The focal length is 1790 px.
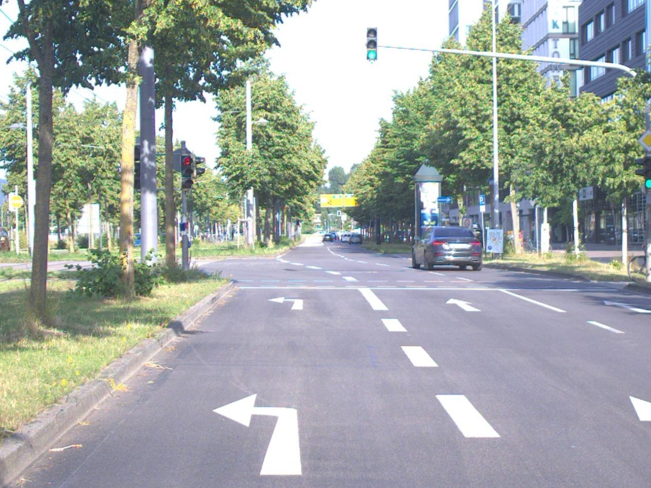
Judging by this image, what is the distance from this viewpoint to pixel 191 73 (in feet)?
123

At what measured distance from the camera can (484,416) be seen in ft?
46.1

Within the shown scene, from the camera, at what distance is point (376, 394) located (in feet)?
51.6

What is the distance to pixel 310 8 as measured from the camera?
29.5m

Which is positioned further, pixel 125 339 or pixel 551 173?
pixel 551 173

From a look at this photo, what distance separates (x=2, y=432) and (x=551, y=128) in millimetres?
56895

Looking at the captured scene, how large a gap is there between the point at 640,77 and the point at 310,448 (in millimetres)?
30093

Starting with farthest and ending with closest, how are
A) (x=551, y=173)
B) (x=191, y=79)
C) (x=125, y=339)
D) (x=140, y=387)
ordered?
(x=551, y=173) > (x=191, y=79) > (x=125, y=339) > (x=140, y=387)

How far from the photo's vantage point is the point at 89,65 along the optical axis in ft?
65.2

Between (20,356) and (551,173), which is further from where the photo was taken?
(551,173)

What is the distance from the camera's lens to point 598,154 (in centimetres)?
5790

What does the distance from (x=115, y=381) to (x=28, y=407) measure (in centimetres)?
239

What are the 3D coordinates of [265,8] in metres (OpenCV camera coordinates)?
(-1.01, -3.91, 29.81)

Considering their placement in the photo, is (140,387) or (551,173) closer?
(140,387)

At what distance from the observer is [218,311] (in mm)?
28103

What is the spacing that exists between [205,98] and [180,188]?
281cm

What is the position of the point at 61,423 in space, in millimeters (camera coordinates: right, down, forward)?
(-1776, 1199, 11994)

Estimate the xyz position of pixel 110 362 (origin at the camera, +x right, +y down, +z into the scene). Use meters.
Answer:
(-1.94, 1.06, 16.13)

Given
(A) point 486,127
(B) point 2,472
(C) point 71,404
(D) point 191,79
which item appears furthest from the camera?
(A) point 486,127

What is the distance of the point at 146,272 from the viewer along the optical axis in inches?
1204

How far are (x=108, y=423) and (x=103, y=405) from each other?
0.64 metres

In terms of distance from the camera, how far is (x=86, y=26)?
838 inches

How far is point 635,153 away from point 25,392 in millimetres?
36801
